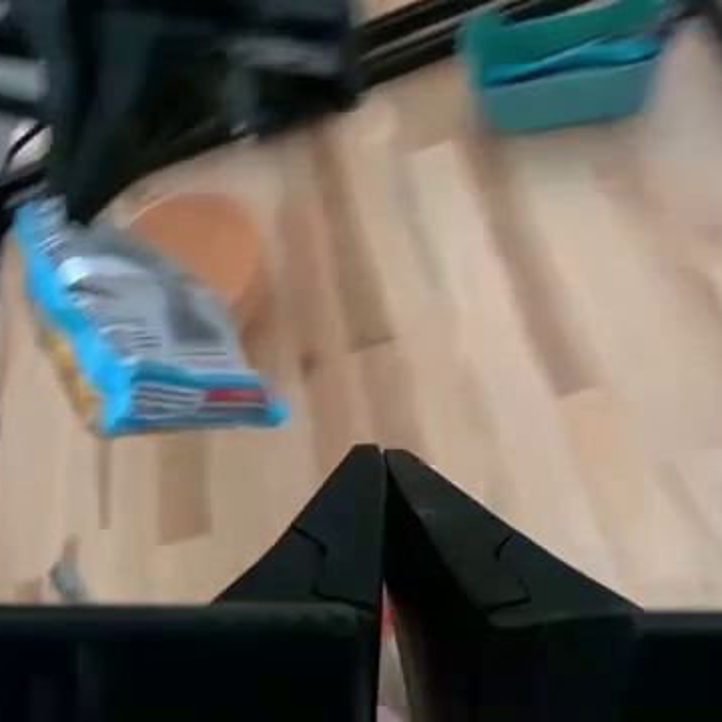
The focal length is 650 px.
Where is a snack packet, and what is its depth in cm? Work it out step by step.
Position in the image: (137, 333)
Endpoints: (53, 199), (192, 429)
Span in the image = √((192 - 53)² + (429 - 199)²) = 269 px
True span ≈ 10.1 cm
Depth = focal length × true span / span in the image = 650 × 10.1 / 269 = 24.4 cm
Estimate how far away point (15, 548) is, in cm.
54.3
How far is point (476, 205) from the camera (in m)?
0.550
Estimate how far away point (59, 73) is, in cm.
24.1
